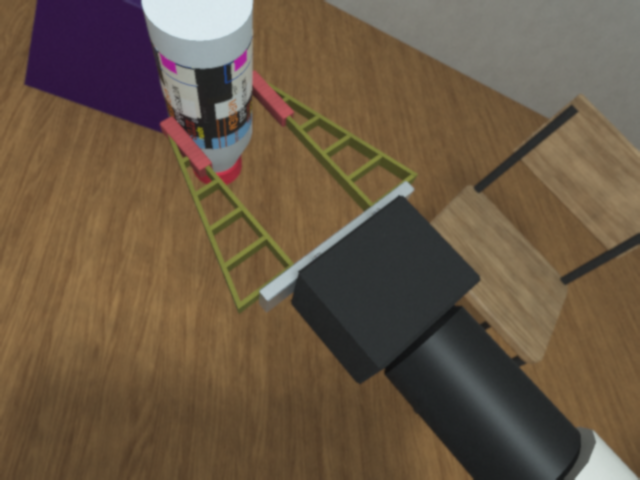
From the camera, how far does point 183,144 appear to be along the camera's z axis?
238mm

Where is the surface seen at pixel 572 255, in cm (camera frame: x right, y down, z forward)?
(134.8, 8.3, 270.9)

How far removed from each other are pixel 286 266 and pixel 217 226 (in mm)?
35

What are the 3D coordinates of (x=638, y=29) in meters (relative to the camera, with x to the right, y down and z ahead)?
(1.982, -1.310, 3.157)

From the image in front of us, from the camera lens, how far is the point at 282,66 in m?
2.237

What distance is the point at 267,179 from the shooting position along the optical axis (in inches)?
70.55

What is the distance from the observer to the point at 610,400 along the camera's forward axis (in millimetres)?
2156

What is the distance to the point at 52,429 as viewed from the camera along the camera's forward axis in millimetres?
1046

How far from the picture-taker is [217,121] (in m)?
0.237

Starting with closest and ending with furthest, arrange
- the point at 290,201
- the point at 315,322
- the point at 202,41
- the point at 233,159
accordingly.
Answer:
the point at 202,41
the point at 315,322
the point at 233,159
the point at 290,201

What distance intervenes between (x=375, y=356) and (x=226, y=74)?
0.425 feet

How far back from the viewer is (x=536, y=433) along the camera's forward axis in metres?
0.188

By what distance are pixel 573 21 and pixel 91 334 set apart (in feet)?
10.476

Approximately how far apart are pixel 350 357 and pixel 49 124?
59.33 inches

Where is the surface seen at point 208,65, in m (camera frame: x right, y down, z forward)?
(-0.045, -0.070, 0.203)

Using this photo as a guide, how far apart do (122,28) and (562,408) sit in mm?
1992

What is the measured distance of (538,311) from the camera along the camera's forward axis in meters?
1.379

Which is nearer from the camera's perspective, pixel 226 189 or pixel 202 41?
pixel 202 41

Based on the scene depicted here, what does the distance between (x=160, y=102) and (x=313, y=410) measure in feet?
3.328

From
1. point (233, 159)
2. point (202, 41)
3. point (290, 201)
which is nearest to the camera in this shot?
point (202, 41)

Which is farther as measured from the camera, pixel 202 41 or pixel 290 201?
pixel 290 201

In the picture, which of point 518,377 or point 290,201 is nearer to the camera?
point 518,377

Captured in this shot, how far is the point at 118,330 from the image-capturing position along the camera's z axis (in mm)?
1228
